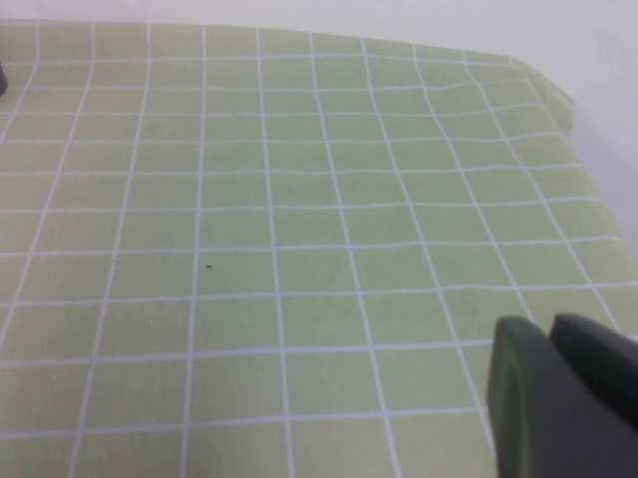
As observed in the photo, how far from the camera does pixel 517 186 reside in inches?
17.31

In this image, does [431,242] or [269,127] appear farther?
[269,127]

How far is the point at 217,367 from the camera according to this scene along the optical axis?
1.010ft

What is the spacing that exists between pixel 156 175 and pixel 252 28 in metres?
0.216

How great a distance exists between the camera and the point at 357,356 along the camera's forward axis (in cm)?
32.0

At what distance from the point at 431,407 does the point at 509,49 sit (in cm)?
41.6

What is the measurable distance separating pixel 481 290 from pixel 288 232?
0.411 feet

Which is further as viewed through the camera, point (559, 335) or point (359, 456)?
point (359, 456)

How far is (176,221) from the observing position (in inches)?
15.23

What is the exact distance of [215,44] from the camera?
0.543 metres

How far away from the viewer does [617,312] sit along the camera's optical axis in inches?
13.98

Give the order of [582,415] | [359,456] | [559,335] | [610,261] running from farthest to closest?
1. [610,261]
2. [359,456]
3. [559,335]
4. [582,415]

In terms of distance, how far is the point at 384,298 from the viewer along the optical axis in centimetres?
35.1

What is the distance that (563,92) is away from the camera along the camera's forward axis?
0.614m

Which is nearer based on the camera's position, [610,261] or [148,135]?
[610,261]

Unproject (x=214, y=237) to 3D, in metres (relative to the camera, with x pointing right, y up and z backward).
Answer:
(-0.061, 0.005, -0.379)

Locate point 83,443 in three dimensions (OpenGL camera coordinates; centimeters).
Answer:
(-10.3, -9.0, -27.4)

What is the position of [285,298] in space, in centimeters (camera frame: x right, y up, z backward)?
(-1.4, -3.0, -34.6)

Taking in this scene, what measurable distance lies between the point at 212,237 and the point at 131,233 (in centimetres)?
5.0

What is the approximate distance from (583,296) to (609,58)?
1.098 feet

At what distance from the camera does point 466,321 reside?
1.125ft

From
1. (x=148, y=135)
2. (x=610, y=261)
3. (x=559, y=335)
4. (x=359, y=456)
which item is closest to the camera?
(x=559, y=335)

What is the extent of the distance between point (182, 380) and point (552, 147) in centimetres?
34.4
